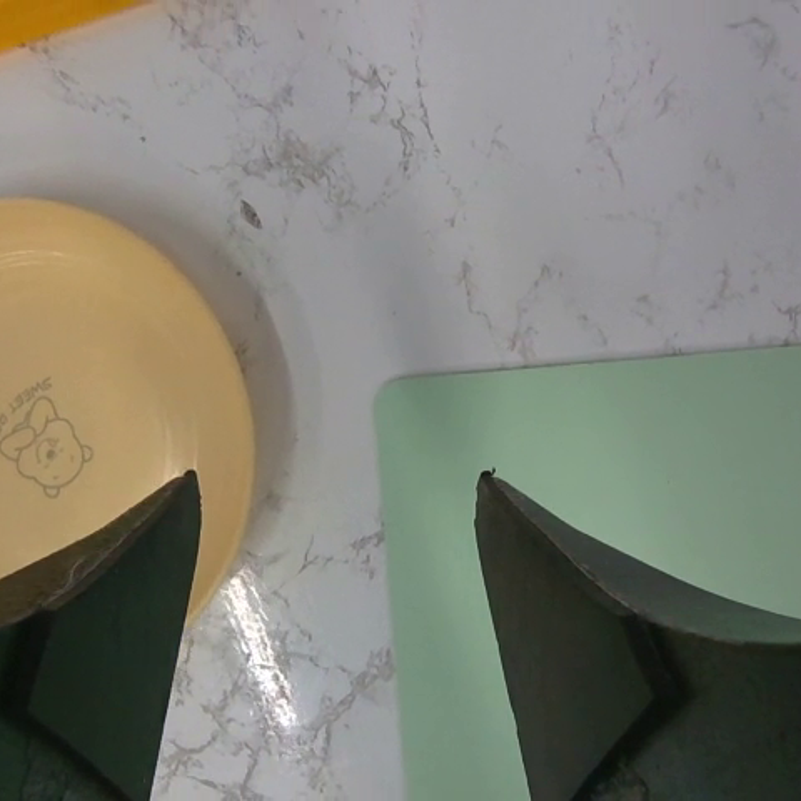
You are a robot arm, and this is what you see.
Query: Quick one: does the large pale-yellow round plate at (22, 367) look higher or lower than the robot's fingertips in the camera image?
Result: Higher.
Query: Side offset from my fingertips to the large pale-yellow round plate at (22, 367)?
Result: Left by 13.6 centimeters.
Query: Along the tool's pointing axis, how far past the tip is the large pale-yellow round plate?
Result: Roughly 11.3 centimeters.
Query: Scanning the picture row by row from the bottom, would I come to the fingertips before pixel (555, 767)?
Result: No.
